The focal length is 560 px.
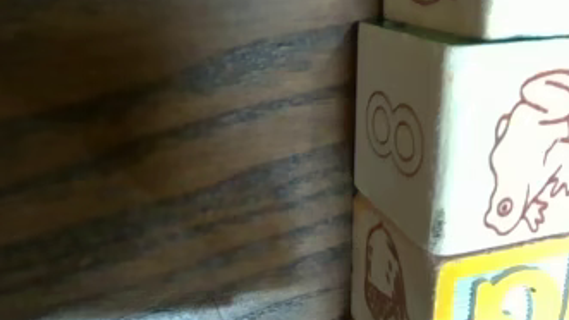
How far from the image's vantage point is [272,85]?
0.315 ft

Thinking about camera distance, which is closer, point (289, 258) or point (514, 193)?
point (514, 193)

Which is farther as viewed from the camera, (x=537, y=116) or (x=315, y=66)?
(x=315, y=66)

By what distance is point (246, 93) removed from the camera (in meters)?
0.095

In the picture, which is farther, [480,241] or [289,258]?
[289,258]

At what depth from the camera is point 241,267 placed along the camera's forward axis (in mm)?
106

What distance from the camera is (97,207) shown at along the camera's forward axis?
9.4cm

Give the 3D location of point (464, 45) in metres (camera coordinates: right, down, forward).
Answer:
(0.023, -0.015, 0.071)

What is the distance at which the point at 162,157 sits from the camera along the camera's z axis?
0.094 meters

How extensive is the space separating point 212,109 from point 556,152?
5.4 cm

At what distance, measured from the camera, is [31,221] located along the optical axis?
9.1cm

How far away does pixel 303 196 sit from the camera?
0.343 feet

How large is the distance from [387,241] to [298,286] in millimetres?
25

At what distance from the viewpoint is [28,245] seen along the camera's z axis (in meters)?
0.092

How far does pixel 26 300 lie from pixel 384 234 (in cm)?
6.2

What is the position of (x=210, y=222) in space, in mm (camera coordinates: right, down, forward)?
(-13, 11, 101)

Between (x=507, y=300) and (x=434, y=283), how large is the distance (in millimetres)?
14

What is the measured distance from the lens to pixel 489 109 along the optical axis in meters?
0.074

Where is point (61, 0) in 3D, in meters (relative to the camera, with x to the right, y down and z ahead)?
(-0.033, -0.023, 0.082)
